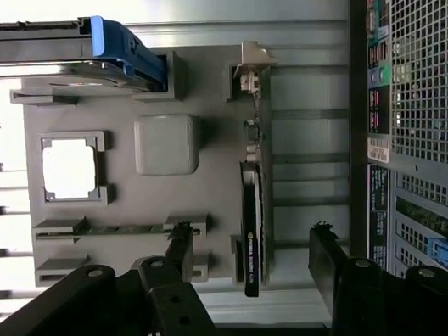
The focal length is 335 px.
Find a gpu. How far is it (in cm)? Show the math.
Location: (252, 218)
Endpoints: (251, 162), (254, 296)
Size in pixels = √((254 - 251)² + (296 - 162)²) = 134 px
Physical size ≈ 9.3 cm
Distance from the camera = focal length × physical size / size in pixels = 335 × 9.3 / 134 = 23.3 cm
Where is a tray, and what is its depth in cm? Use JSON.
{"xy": [212, 183], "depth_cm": 29.9}
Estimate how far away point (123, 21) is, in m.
0.295
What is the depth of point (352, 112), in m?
0.284
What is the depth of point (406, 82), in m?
0.223
